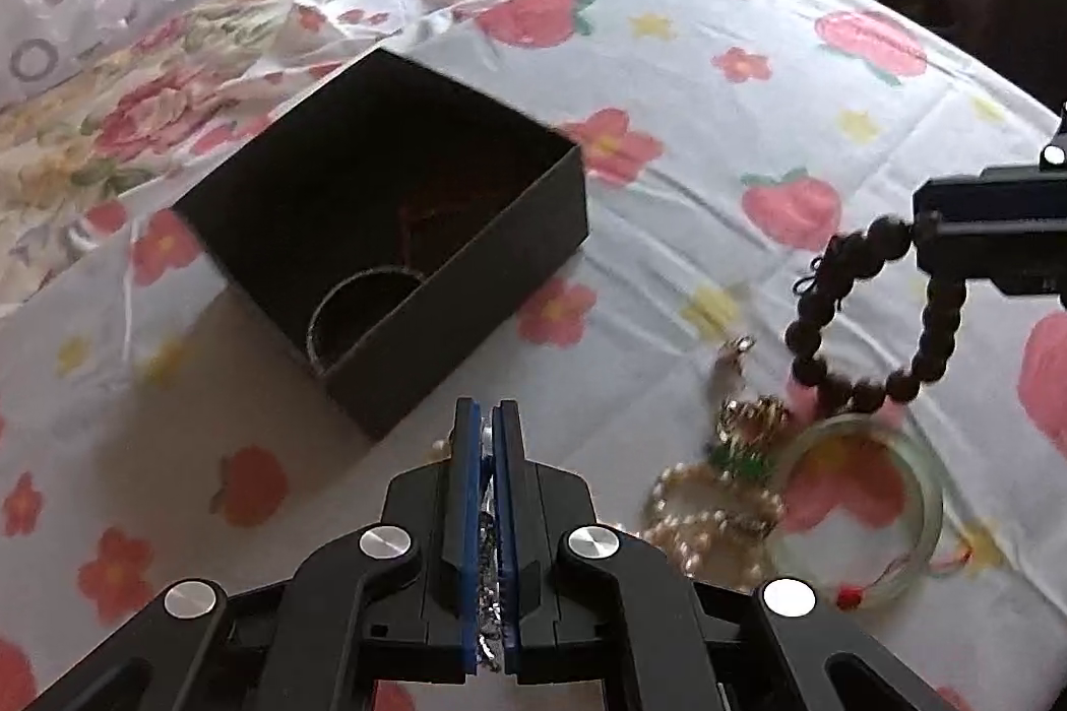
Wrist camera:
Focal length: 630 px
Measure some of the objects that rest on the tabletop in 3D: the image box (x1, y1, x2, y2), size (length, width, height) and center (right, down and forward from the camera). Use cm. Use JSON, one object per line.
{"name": "black open box", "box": [177, 49, 588, 440], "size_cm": [13.5, 13.0, 5.7], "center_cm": [-6.4, -5.7, 25.3]}

